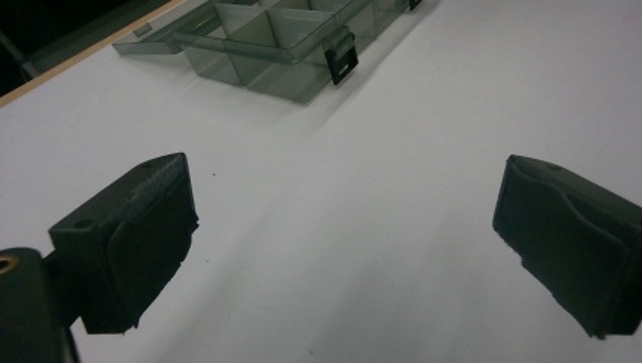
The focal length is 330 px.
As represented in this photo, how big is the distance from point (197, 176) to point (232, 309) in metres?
0.093

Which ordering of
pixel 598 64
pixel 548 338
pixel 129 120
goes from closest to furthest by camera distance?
1. pixel 548 338
2. pixel 598 64
3. pixel 129 120

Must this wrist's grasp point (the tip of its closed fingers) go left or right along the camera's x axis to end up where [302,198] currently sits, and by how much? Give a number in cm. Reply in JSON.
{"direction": "left", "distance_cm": 2.0}

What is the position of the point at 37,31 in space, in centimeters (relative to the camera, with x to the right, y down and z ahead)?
(-122.1, -64.9, 140.5)

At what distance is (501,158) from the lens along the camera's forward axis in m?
0.164

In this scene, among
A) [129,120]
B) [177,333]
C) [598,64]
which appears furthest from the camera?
[129,120]

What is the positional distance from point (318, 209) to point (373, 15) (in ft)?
0.548

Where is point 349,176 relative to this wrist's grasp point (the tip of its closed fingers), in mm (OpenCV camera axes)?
(5, -5, 65)

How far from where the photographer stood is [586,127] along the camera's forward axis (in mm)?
166

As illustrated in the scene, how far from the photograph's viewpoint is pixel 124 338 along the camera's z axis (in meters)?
0.140

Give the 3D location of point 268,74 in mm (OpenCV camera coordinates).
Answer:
(-36, -74, 227)

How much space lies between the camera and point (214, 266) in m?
0.155

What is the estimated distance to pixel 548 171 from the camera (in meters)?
0.076

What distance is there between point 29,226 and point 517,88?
309 millimetres

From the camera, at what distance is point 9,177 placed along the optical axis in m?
0.242

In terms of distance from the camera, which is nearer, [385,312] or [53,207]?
[385,312]

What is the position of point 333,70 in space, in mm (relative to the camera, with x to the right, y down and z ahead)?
(9, -74, 217)

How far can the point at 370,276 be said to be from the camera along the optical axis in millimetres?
137

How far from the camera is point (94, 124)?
26.9cm

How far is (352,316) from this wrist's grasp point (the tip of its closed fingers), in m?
0.053

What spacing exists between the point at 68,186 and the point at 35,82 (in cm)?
29.5

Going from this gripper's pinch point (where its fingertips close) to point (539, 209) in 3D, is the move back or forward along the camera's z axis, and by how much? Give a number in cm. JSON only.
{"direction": "back", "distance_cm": 3.6}

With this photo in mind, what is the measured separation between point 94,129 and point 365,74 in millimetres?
220

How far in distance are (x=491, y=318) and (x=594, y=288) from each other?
0.062m

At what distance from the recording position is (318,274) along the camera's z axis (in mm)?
142

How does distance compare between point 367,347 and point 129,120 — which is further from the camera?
point 129,120

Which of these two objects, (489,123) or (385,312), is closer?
(385,312)
